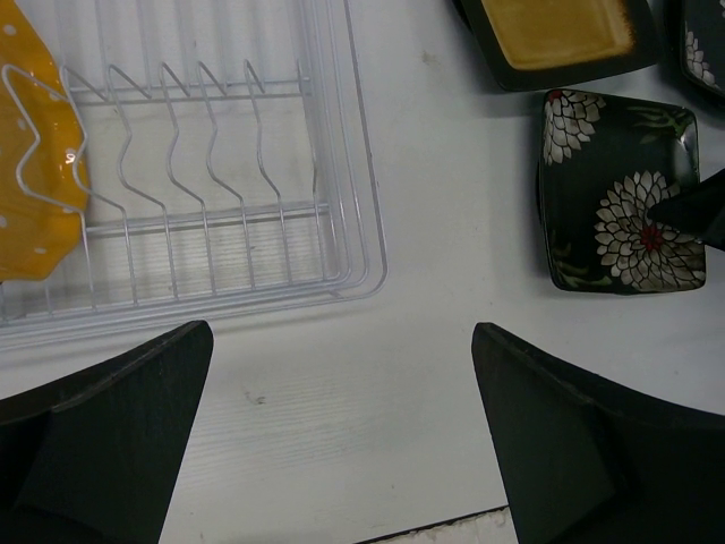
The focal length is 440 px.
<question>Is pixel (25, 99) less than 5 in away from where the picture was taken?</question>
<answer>No</answer>
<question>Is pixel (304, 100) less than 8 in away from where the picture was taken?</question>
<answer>No</answer>
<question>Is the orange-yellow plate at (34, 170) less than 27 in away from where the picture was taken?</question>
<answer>Yes</answer>
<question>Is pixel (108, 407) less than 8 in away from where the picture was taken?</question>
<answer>Yes</answer>
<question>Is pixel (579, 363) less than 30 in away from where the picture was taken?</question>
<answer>Yes</answer>
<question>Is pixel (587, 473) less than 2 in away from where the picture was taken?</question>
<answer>No</answer>
